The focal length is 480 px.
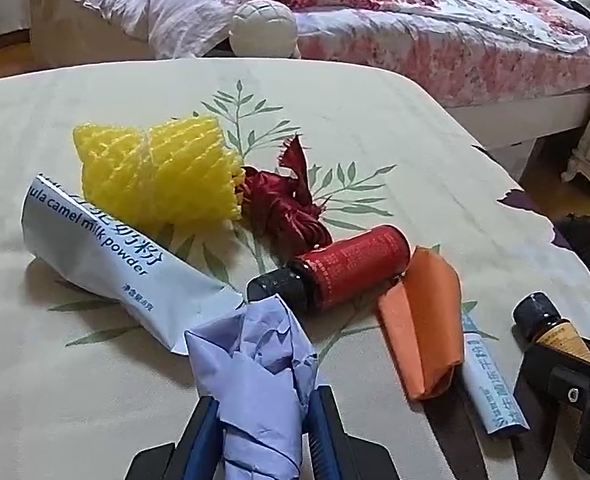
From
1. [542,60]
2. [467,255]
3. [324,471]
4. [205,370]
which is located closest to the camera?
[324,471]

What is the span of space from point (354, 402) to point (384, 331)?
3.8 centimetres

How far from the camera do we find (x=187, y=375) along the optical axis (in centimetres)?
15.8

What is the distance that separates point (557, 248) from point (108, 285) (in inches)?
10.06

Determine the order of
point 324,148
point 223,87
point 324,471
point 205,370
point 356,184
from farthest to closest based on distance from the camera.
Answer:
point 223,87 > point 324,148 > point 356,184 > point 205,370 > point 324,471

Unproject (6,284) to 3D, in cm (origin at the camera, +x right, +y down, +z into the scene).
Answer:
(-12.1, 1.6, 17.5)

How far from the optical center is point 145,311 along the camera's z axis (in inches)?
6.14

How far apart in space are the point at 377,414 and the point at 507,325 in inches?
3.42

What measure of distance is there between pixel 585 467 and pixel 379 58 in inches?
31.24

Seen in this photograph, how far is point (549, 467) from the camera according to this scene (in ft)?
0.49

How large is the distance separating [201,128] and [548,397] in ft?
0.61

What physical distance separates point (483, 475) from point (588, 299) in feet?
0.48

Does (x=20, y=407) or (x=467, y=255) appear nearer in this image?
(x=20, y=407)

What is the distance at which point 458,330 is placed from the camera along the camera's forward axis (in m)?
0.17

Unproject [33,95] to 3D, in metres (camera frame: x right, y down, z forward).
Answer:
(-0.199, -0.117, 0.318)

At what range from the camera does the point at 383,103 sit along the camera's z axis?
37.9 centimetres

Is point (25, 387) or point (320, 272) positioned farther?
point (320, 272)

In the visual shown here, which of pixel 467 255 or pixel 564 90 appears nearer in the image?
pixel 467 255

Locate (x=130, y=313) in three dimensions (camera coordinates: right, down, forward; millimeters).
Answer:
(-57, 25, 159)

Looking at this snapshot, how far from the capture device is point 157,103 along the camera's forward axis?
1.051ft

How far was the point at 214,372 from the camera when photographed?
0.12m

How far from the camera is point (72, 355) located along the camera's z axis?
0.509ft

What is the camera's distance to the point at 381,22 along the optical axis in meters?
0.77
